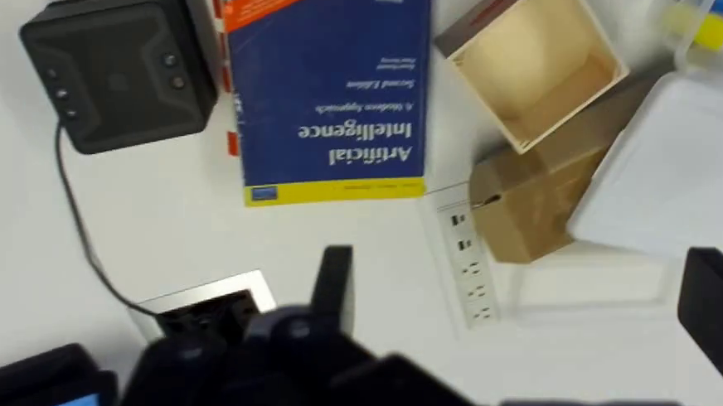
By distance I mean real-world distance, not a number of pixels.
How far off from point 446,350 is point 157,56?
52.4 centimetres

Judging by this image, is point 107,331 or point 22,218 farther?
point 107,331

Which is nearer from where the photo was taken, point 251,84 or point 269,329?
point 269,329

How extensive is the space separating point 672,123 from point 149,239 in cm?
56.6

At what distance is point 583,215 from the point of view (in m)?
0.651

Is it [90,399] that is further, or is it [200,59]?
[90,399]

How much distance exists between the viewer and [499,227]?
66.5 cm

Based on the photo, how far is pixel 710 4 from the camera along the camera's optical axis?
570 mm

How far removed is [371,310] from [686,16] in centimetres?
48.4

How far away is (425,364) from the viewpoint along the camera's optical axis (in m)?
0.827

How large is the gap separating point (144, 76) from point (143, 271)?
0.266 m

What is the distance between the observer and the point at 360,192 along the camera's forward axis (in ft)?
2.090

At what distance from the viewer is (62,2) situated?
54.9 cm

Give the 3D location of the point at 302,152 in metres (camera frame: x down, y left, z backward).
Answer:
(-0.051, 0.058, -0.608)

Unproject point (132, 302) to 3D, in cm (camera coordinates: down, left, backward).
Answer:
(11.5, 26.5, -72.7)

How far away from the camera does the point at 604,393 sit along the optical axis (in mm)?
898

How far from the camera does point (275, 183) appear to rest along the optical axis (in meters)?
0.620
